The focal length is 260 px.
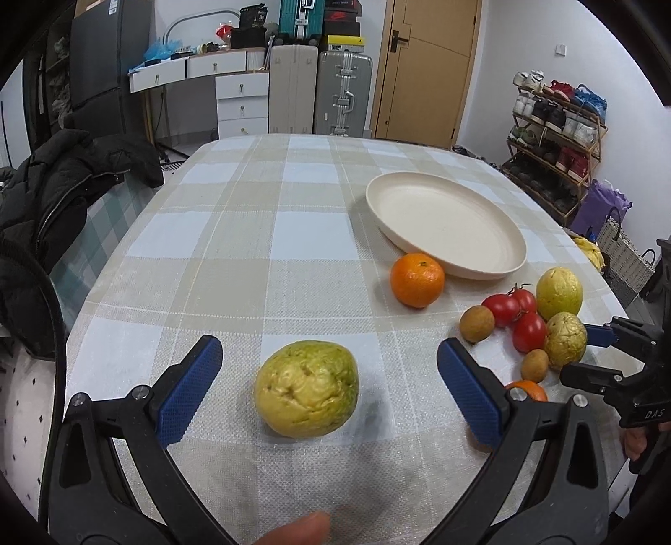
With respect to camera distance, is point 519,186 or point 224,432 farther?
point 519,186

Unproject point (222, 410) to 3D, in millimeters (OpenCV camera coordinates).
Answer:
(-59, 82, 117)

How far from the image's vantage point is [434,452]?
0.352ft

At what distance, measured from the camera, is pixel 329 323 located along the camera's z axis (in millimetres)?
170

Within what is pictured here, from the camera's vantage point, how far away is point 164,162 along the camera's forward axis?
1458 millimetres

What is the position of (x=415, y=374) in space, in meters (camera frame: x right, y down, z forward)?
(0.055, 0.071, 0.146)

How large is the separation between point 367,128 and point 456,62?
3.664 feet

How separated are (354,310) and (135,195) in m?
0.781

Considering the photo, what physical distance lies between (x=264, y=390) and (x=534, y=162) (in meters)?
1.975

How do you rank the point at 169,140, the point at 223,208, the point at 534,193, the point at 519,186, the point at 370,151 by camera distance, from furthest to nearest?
the point at 169,140 → the point at 519,186 → the point at 534,193 → the point at 370,151 → the point at 223,208

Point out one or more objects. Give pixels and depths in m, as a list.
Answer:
- empty round cream plate (444, 222): 0.279 m
- small orange mandarin (417, 280): 0.168 m
- checked beige-and-white tablecloth (293, 235): 0.237 m
- wrinkled yellow-green round fruit (306, 389): 0.093 m

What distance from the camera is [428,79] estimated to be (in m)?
1.710

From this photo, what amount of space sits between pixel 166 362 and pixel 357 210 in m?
0.236

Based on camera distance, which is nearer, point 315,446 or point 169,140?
point 315,446

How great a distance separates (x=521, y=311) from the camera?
16.3 centimetres

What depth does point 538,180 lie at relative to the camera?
3.826 ft

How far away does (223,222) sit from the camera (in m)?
0.244

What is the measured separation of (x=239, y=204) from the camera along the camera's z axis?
26.9cm
